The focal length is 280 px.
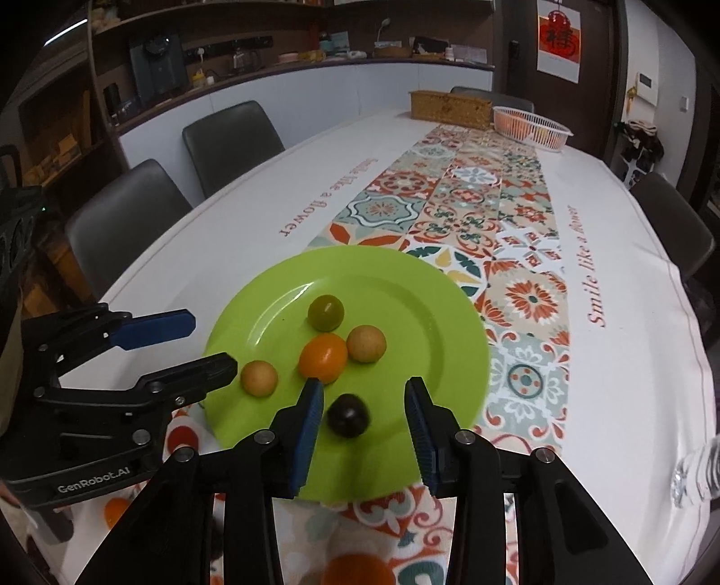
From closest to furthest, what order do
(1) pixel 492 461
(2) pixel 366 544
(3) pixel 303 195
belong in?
(1) pixel 492 461
(2) pixel 366 544
(3) pixel 303 195

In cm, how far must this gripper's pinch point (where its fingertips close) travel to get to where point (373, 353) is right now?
6.1

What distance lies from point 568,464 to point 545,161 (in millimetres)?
669

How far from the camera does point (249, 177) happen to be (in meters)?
0.488

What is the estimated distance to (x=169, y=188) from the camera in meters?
0.606

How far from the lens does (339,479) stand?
0.460ft

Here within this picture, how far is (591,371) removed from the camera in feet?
0.592

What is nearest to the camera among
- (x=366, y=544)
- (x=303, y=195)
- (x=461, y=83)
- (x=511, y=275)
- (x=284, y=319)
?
(x=366, y=544)

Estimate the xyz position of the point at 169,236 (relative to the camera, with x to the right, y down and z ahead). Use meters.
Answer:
(-0.330, -0.124, 0.374)

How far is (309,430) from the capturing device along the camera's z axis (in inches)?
3.45

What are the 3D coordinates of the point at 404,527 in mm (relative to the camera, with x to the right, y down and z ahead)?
(25, 133, 130)

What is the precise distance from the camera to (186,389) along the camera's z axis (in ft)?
0.323

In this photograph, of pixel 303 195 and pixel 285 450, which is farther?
pixel 303 195

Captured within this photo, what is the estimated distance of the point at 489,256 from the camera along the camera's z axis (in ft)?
0.914

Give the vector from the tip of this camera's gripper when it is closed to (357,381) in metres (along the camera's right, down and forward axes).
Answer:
(-0.006, 0.015, 0.065)

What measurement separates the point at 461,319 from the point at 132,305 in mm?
393

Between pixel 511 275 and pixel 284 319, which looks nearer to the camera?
pixel 284 319

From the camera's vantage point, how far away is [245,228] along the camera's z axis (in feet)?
1.161

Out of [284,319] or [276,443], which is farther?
[284,319]

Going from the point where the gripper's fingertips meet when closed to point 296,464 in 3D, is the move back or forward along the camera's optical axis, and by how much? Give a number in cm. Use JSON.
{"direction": "back", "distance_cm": 5.9}

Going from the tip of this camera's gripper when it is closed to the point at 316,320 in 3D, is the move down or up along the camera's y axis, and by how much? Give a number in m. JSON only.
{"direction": "up", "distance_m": 0.028}

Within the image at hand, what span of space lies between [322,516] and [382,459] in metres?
0.056

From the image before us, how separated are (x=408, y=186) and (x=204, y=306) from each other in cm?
32.9

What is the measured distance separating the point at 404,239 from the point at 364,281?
89 millimetres

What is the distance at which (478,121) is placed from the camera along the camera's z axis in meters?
0.643

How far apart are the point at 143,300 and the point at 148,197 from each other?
52.8 cm

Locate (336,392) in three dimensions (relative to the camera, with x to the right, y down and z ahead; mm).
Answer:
(-20, 58, 190)
